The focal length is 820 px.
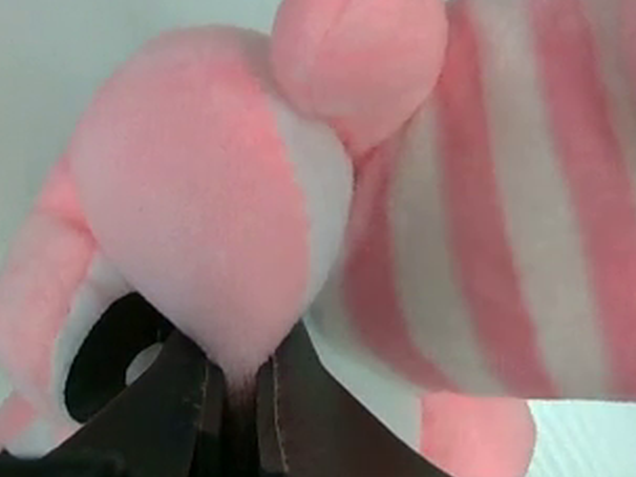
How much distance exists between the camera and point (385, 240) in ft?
0.440

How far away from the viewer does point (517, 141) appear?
0.402 feet

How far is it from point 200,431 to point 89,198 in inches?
1.94

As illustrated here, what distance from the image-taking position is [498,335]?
13.5 cm

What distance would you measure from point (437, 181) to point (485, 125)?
11 mm

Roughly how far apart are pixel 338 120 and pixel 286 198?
0.015m

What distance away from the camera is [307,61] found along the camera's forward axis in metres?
0.111

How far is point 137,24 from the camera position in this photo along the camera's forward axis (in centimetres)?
35.7

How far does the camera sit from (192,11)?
355mm

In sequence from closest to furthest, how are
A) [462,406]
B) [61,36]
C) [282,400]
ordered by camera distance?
[282,400] → [462,406] → [61,36]

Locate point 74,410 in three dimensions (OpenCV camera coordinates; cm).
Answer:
(-3.9, 2.8, 13.0)

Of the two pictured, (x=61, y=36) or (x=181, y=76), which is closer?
(x=181, y=76)

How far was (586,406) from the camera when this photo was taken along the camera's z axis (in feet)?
1.129

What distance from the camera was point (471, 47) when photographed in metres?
0.124

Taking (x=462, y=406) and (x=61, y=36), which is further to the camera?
(x=61, y=36)

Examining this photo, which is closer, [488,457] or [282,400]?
[282,400]

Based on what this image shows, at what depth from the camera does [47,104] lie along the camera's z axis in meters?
0.360

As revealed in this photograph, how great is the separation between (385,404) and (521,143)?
0.058 m

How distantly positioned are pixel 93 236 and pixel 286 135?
36mm

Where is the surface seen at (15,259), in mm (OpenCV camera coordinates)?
(-52, 4, 136)

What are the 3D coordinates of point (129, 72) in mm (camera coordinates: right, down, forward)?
(-28, -25, 121)

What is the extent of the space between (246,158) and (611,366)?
6.9 centimetres

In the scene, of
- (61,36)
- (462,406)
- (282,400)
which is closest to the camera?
(282,400)
